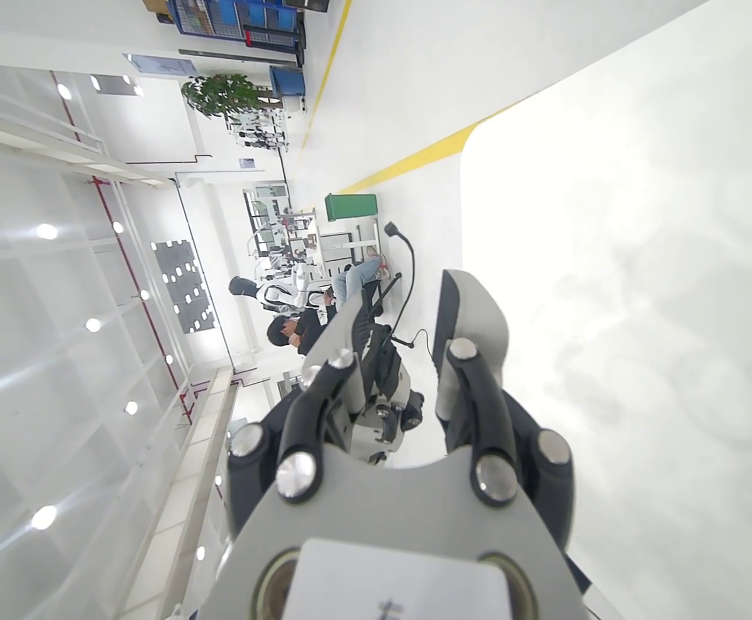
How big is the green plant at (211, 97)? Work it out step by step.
Physical size ≈ 102.0 cm
Endpoints: (187, 100), (257, 92)
Apparent size = √((257 − 187)² + (100 − 92)²) = 70 px
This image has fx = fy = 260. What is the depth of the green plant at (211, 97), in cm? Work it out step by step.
Distance from the camera = focal length × physical size / apparent size = 260 × 102.0 / 70 = 378.9 cm
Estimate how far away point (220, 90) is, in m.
3.940
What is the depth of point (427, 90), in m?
1.567
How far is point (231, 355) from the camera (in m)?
6.648
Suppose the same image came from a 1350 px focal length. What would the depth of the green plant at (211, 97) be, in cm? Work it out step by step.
Distance from the camera = focal length × physical size / apparent size = 1350 × 102.0 / 70 = 1967.1 cm
